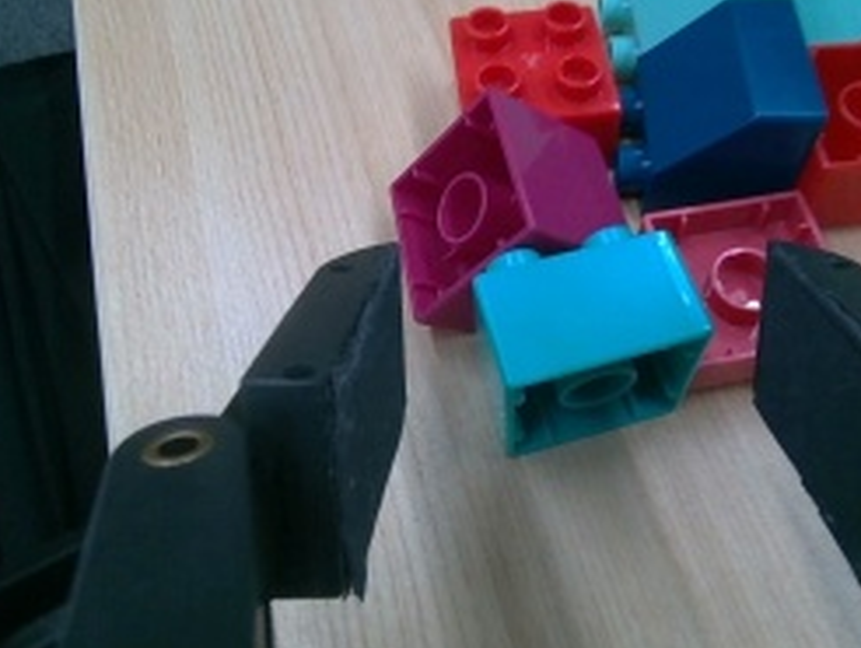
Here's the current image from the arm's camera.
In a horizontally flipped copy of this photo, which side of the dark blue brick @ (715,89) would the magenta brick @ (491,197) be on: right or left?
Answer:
right
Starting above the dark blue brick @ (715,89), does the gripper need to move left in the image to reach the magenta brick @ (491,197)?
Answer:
yes
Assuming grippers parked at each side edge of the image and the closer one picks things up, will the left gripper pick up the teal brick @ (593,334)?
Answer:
no
